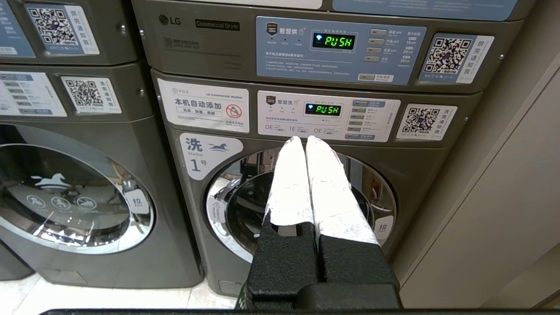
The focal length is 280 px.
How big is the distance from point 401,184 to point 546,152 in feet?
0.970

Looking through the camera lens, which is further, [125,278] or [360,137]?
[125,278]

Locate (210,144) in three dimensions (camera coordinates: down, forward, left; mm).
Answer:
(-31, 651, 161)

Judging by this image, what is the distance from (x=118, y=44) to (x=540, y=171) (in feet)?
3.069

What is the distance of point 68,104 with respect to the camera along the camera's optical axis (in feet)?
2.020

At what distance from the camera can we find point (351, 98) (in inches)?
21.55

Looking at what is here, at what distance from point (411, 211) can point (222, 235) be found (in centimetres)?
55.7

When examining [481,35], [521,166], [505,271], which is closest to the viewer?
[481,35]

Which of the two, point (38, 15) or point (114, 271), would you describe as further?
point (114, 271)

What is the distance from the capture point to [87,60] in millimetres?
555

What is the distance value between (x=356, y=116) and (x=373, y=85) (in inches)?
2.81

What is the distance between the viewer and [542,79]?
51.5 centimetres

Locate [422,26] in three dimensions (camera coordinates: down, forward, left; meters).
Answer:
(-0.212, 0.459, -0.229)

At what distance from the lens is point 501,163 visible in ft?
2.086

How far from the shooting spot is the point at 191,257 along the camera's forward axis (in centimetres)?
107.8

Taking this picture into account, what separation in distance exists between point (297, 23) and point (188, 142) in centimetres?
35.9

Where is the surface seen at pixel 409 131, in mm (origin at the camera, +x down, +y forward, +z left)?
(-56, 603, -273)

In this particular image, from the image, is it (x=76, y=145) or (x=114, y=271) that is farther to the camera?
(x=114, y=271)

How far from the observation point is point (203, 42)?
0.498 metres

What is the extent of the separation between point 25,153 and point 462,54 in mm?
1010

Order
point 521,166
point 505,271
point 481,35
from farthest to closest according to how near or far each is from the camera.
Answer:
point 505,271
point 521,166
point 481,35

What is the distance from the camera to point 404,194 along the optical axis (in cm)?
73.9

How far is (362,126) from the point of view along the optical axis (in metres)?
0.592
